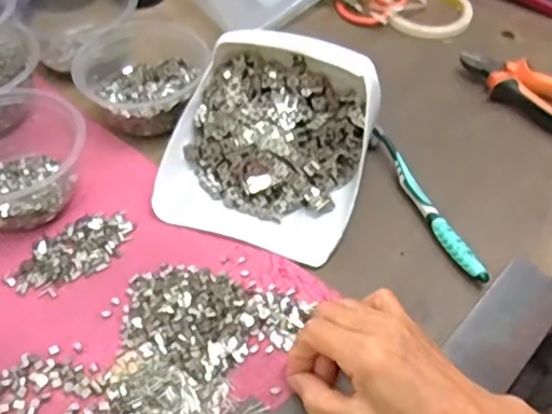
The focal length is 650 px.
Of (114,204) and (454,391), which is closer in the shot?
(454,391)

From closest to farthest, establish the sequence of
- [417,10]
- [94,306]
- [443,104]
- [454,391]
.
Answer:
[454,391], [94,306], [443,104], [417,10]

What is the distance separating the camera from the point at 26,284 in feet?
1.512

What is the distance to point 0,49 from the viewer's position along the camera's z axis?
1.709ft

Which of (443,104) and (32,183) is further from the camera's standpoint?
(443,104)

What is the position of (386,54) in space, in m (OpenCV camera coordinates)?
(0.110, -0.153, 0.652)

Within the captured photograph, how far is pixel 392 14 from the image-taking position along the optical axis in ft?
2.284

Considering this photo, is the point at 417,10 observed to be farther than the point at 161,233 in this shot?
Yes

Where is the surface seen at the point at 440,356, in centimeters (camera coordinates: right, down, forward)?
(9.7, 8.8, 38.4)

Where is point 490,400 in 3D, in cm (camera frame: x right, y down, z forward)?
(12.2, 11.0, 37.2)

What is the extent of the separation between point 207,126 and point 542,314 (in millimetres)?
293

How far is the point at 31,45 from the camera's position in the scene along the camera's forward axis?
55.4cm

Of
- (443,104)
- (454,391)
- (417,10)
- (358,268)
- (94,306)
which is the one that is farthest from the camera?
(417,10)

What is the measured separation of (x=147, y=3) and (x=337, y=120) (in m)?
0.303

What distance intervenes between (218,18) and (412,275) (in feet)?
1.153

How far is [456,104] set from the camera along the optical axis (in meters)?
0.618

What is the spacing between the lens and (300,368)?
0.410 m

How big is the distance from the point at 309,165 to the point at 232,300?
0.439 feet

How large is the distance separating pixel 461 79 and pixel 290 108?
203 mm

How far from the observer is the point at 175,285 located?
45.5 centimetres

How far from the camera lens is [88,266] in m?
0.472

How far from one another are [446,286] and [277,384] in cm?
15.5

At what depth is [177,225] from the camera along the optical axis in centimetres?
50.1
